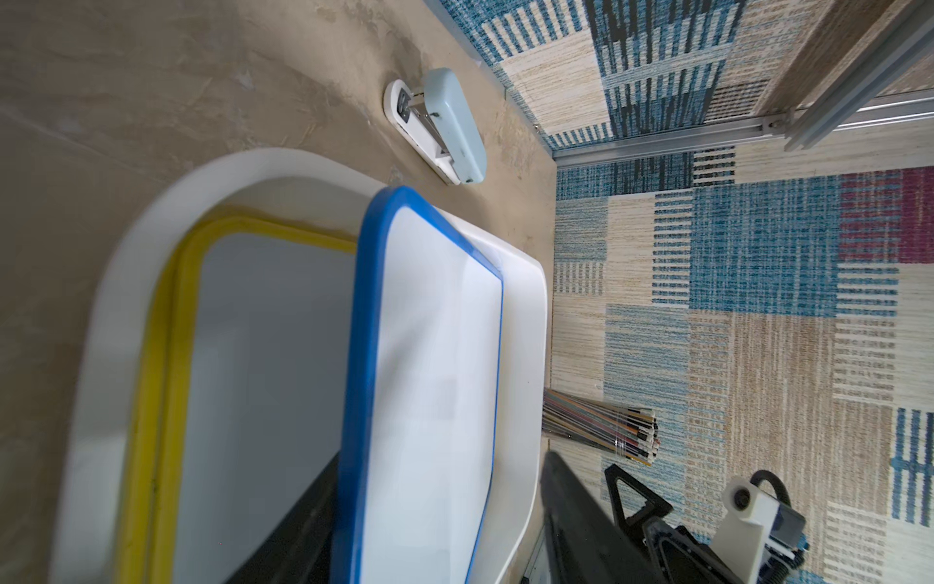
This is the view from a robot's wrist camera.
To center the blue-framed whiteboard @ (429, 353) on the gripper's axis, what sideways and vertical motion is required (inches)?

left by 0.3 inches, up by 0.4 inches

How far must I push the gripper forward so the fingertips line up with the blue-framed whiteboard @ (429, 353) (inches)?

1.4 inches

